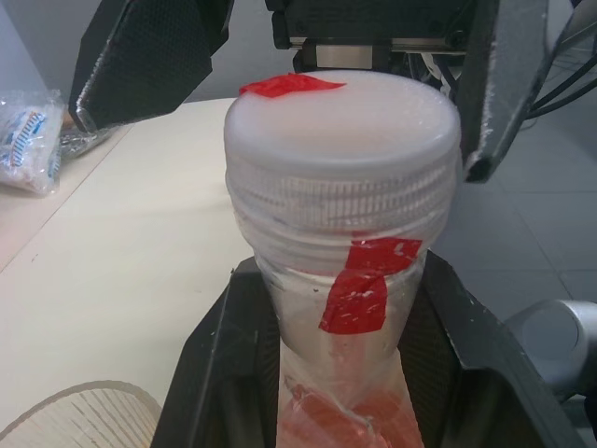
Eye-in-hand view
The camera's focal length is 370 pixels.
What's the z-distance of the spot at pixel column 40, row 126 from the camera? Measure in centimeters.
44 centimeters.

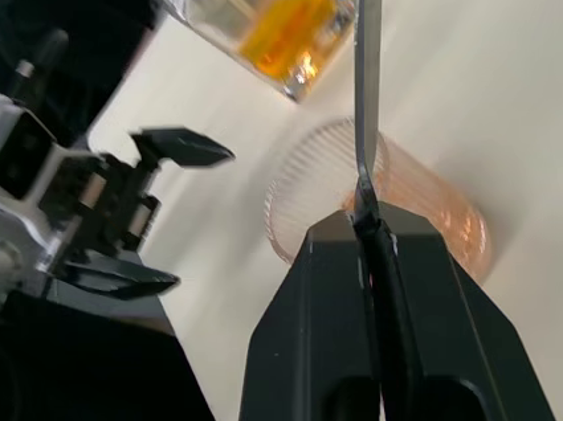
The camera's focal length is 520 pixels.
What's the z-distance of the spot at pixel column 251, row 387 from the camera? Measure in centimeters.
6 centimeters.

